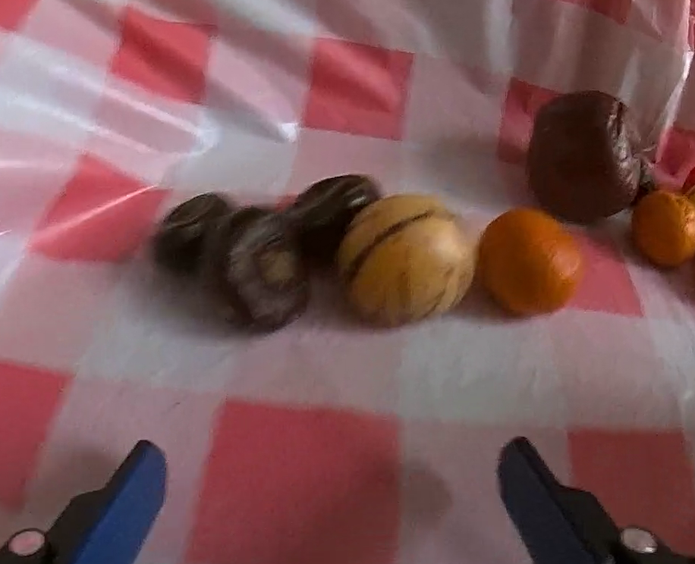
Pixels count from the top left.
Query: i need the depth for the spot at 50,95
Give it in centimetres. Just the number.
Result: 17.5
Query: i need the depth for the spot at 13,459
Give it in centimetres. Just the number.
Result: 11.7
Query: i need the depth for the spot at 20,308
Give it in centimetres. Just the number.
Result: 16.1
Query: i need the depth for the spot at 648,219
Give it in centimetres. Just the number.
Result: 19.7
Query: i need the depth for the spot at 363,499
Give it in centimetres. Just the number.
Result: 12.1
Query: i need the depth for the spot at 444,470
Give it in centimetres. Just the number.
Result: 12.9
